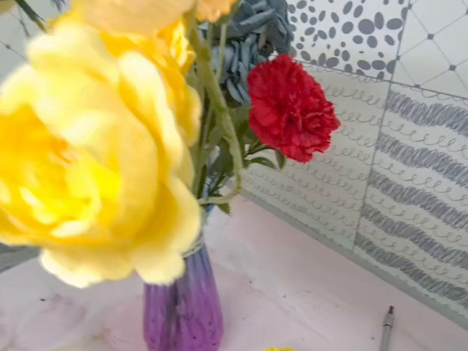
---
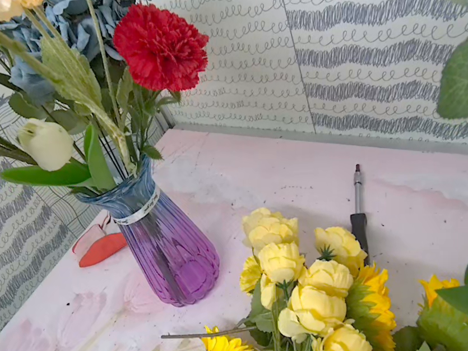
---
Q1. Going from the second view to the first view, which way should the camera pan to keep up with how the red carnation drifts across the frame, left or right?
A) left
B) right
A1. B)

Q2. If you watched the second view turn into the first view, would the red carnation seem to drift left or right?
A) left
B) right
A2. B)

